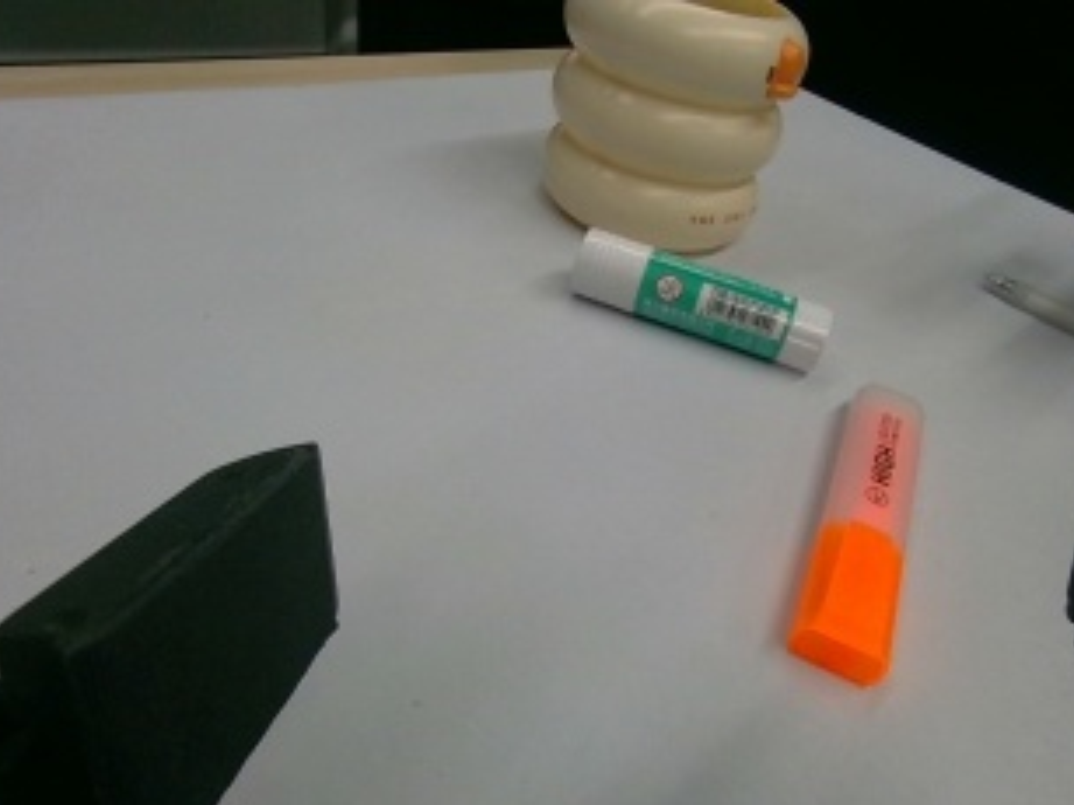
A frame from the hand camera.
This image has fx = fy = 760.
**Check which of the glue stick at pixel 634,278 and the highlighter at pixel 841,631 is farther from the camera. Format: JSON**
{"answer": "glue stick"}

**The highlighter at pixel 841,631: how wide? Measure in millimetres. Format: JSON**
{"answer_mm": 23}

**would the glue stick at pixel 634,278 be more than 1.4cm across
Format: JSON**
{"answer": true}

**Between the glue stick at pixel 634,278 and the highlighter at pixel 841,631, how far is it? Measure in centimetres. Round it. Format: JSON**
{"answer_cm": 15}

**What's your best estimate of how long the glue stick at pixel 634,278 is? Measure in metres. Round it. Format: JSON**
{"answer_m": 0.10}

